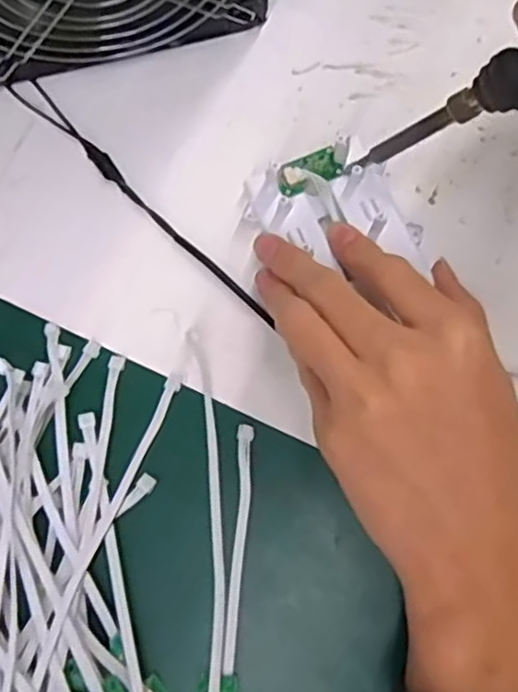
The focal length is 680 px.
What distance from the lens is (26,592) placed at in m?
0.280

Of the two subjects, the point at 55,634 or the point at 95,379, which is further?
the point at 95,379

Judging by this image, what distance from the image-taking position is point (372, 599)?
0.926 feet

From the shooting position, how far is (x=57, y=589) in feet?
0.913

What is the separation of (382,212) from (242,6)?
0.413 ft

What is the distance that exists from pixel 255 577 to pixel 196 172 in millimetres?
183

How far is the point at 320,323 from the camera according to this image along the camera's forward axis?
0.255m

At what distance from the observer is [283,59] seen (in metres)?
0.330

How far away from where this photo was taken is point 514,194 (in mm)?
307

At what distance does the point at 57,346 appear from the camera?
30.7 centimetres

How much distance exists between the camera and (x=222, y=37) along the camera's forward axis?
0.332 metres

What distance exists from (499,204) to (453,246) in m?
0.031

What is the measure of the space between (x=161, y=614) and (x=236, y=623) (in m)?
0.030

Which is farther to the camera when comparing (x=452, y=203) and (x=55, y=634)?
(x=452, y=203)

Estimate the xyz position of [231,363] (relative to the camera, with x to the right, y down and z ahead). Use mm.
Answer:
(-12, 6, 302)

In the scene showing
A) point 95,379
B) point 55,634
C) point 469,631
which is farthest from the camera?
point 95,379

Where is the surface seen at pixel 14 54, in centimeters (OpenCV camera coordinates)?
(-11.4, -13.7, 30.4)

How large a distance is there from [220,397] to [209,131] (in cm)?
13.1

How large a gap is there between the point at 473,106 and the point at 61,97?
0.654 feet

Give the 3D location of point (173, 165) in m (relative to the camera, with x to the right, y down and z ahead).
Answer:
(-0.041, -0.089, 0.323)

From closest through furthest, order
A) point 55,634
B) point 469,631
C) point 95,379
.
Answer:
point 469,631 < point 55,634 < point 95,379

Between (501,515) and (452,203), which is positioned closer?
(501,515)

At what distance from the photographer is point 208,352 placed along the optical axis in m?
0.303
